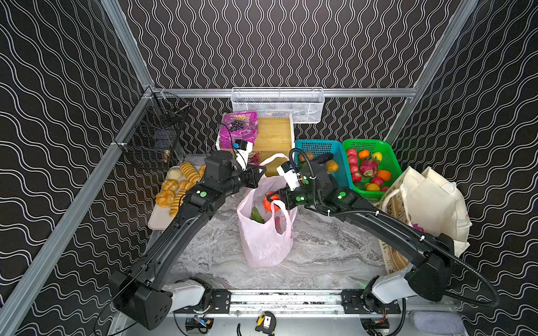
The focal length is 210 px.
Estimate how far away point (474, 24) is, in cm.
69.8
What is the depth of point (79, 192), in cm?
58.9
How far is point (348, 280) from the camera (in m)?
0.81
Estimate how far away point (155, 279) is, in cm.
40.3
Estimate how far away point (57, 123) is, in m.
0.53
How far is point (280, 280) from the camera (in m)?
0.81
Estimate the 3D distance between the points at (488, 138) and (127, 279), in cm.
155.8
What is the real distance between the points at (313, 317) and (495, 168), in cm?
73.7
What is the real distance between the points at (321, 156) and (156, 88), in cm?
88.9
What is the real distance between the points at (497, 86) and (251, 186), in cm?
77.6
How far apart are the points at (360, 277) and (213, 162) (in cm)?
72.0
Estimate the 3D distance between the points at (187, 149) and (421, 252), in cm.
118.4
